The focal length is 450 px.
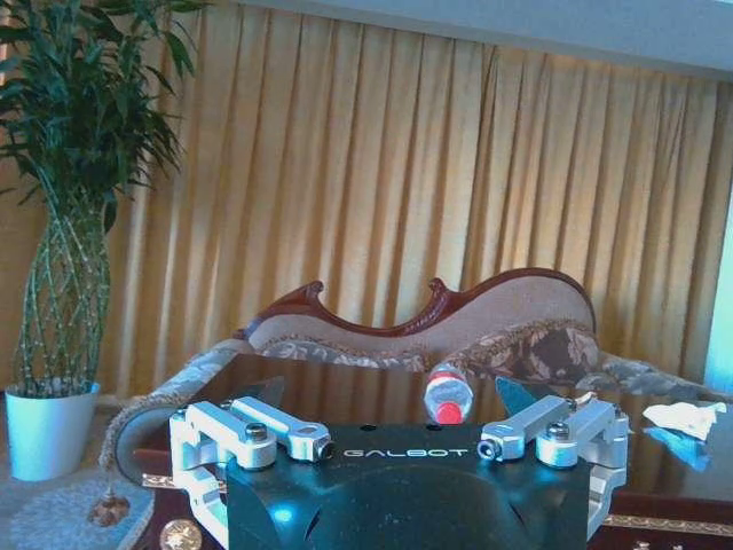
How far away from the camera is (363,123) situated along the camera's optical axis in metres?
2.592

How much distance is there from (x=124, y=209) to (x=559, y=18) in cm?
247.9

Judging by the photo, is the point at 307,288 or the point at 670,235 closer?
the point at 307,288

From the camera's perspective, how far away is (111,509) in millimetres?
1217

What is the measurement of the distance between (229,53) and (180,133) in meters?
0.528

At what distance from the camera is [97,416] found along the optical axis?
2.420 meters

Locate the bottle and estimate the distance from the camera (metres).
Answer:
(447,397), 0.667 metres

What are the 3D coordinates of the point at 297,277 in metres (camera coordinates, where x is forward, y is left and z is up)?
(2.597, 0.406, 0.014)

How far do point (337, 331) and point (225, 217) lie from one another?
1.024 meters

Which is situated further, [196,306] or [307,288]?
[196,306]

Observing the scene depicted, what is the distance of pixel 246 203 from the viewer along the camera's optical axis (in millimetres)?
2565

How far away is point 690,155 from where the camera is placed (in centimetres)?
278.2

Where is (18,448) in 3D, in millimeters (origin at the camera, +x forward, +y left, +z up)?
(1785, 1390, -671)

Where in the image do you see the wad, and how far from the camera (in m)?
(685, 418), 0.740 m

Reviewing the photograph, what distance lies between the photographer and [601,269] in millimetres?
2774

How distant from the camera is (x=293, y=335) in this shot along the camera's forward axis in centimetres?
187.6

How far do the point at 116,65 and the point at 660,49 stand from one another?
2.682 m

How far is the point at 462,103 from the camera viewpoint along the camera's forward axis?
262.3 centimetres
